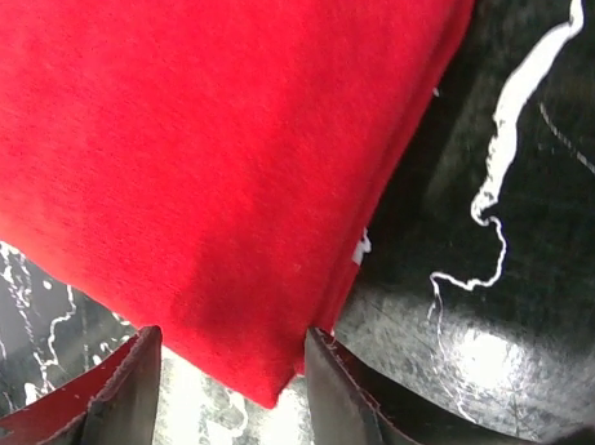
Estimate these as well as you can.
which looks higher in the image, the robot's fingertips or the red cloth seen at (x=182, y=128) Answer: the red cloth seen at (x=182, y=128)
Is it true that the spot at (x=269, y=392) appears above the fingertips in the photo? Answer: no
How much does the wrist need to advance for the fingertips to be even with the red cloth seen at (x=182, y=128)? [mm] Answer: approximately 44 mm
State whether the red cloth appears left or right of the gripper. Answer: left
